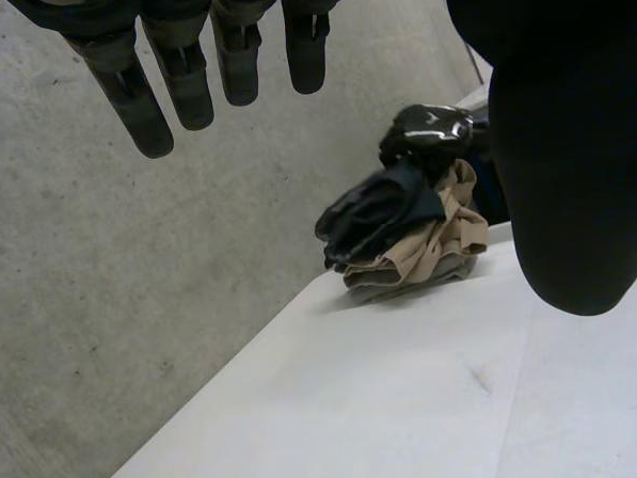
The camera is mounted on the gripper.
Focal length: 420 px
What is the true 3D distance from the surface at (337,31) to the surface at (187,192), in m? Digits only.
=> 0.894
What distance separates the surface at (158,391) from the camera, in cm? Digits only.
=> 68.2
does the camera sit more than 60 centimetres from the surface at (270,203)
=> Yes
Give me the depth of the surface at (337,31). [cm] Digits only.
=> 139.7
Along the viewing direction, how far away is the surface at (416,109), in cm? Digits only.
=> 61.6
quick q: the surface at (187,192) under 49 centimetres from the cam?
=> No
